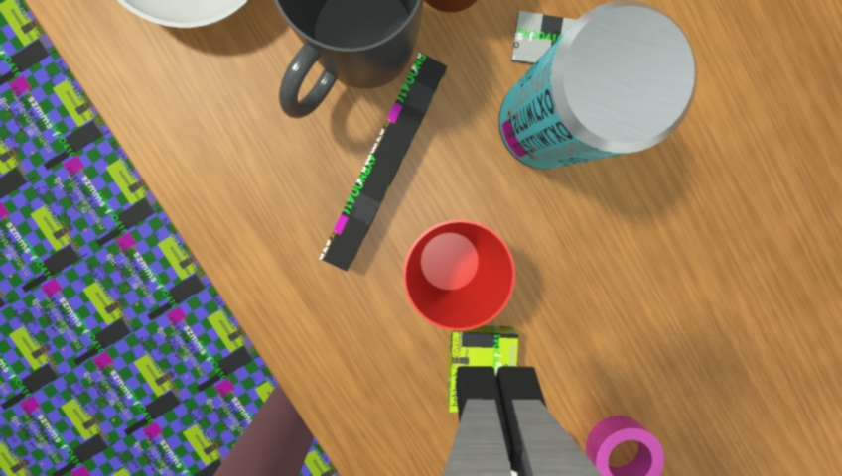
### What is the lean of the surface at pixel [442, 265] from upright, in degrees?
90 degrees

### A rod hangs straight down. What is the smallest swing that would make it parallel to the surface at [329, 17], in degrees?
90 degrees

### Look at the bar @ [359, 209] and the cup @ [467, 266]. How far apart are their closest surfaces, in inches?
1.4 inches

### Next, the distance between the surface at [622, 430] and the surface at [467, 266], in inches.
6.3 inches

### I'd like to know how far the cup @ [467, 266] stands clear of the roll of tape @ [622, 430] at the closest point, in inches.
5.5 inches

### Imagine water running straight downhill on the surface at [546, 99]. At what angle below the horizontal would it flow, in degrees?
90 degrees

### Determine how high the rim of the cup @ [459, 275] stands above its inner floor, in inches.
2.3 inches

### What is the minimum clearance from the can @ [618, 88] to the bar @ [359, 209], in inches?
1.7 inches

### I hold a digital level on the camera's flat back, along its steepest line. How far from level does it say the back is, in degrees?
5 degrees

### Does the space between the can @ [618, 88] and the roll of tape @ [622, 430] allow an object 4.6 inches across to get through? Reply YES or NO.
YES

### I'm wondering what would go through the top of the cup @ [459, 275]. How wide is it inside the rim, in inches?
2.5 inches

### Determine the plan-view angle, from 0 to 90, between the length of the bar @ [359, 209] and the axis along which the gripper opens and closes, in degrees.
64 degrees

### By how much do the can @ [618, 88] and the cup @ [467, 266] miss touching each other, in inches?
2.1 inches

